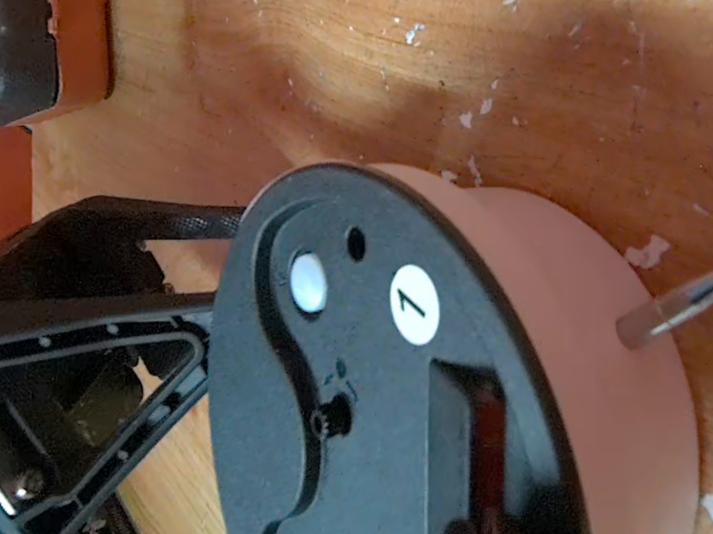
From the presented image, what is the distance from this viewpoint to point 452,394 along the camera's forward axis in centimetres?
10.2

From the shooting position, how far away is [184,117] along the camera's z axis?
329 mm

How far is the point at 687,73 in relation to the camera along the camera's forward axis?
116 mm

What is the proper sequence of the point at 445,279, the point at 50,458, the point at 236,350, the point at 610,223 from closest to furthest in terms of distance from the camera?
the point at 445,279 < the point at 610,223 < the point at 236,350 < the point at 50,458

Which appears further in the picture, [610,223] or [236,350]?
[236,350]

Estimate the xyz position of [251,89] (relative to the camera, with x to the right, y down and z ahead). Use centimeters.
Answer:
(-4.0, -6.9, 27.0)

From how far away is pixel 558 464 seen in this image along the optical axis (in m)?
0.090

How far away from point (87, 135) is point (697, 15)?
1.412ft

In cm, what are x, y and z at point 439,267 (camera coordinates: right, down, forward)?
(1.4, 0.0, 10.4)

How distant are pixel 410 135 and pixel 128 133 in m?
0.257

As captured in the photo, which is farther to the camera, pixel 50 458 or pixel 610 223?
pixel 50 458

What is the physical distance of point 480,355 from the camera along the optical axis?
0.327 feet

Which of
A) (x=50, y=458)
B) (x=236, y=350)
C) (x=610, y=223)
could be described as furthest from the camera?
(x=50, y=458)

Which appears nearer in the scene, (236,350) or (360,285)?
(360,285)

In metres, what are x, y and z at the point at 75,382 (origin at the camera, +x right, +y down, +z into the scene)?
(-0.077, 0.029, 0.208)

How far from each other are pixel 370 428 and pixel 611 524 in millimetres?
48

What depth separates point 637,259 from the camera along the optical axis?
0.131 meters

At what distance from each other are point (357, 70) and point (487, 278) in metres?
0.129

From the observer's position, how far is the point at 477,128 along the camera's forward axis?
6.57 inches

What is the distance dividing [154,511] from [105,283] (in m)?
0.222

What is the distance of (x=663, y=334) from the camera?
0.123 metres

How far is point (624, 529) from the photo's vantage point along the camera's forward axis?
0.313 feet
